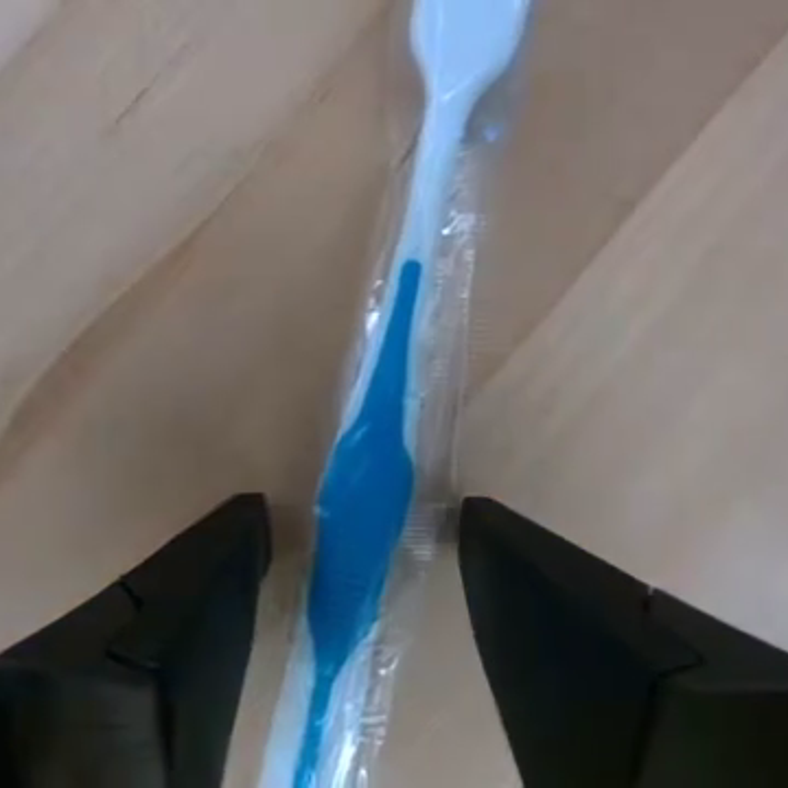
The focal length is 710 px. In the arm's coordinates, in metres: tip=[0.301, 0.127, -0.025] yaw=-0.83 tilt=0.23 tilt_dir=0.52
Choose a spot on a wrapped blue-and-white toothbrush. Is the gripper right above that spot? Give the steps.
Wrapped blue-and-white toothbrush: pixel (368, 471)
Spot straight below the gripper: (356, 524)
Offset right in the image: about 0.000 m
Offset up in the image: about 0.011 m
Image right, in the arm's axes = (cos(yaw), sin(yaw)) = (cos(-0.83), sin(-0.83)) = (0.675, -0.738)
Image up, in the arm's axes = (-sin(yaw), cos(yaw)) = (0.738, 0.675)
Move = offset right * image right + offset up * image up = 0.000 * (0.675, -0.738) + 0.011 * (0.738, 0.675) = (0.008, 0.007) m
New position = tip + move = (0.301, 0.127) + (0.008, 0.007) = (0.309, 0.134) m
Distance to move = sqrt(0.008^2 + 0.007^2) = 0.011 m
Lined up (within 0.02 m)? 0.011 < 0.02, so yes
